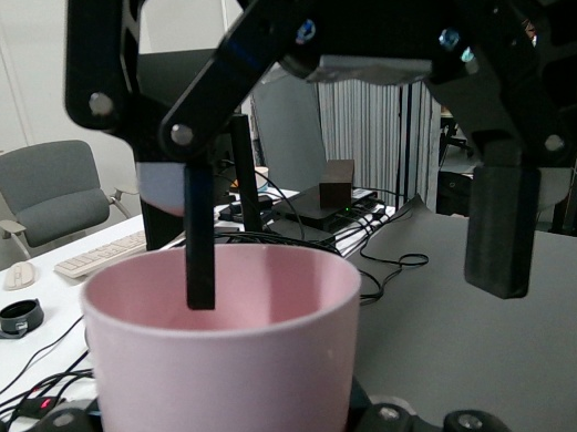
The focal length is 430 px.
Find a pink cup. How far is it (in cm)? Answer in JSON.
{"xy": [227, 396], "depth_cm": 8.5}
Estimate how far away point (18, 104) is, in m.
1.986
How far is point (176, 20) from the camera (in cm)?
227.0
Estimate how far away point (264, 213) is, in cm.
113.8
